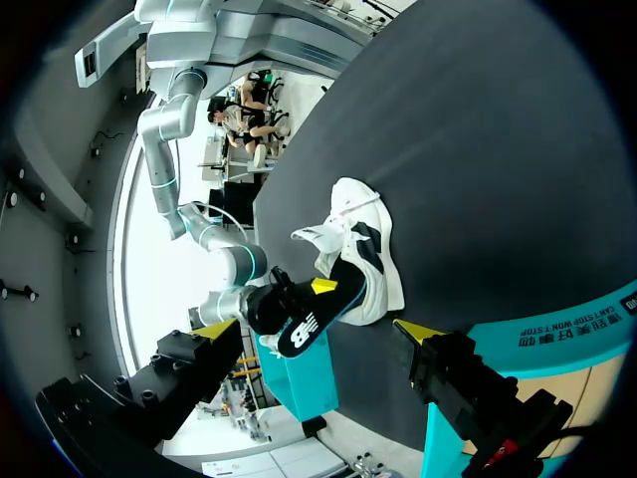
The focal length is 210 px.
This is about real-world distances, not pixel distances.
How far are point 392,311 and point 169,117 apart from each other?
29.45 inches

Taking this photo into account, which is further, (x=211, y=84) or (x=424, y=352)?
(x=211, y=84)

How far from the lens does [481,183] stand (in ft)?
0.710

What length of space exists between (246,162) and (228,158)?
30.4 centimetres

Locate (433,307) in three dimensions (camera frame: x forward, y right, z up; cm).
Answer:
(29.2, 18.9, -10.2)

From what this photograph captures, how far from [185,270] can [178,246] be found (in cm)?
39.4

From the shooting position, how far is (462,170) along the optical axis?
0.788 feet

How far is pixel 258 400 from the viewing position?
2719 millimetres

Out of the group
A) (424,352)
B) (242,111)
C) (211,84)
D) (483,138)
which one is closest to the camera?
(424,352)

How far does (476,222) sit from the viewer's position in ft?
0.753

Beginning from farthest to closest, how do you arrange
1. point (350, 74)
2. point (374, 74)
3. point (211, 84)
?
point (211, 84), point (350, 74), point (374, 74)

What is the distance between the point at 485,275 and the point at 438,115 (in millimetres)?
259

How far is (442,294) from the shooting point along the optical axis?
10.98 inches

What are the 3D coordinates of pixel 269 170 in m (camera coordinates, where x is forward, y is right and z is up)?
(2.890, -0.690, 1.071)

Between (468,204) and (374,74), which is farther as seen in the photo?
(374,74)

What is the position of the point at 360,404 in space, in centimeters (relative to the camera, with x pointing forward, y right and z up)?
(43.2, 11.8, -42.8)

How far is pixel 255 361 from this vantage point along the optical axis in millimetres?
2734

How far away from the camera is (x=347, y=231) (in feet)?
1.178

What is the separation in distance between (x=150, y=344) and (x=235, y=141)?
11.226 feet

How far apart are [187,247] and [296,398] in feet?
10.144

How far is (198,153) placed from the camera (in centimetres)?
324.7

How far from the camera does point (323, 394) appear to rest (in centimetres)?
50.3

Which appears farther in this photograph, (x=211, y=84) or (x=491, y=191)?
(x=211, y=84)
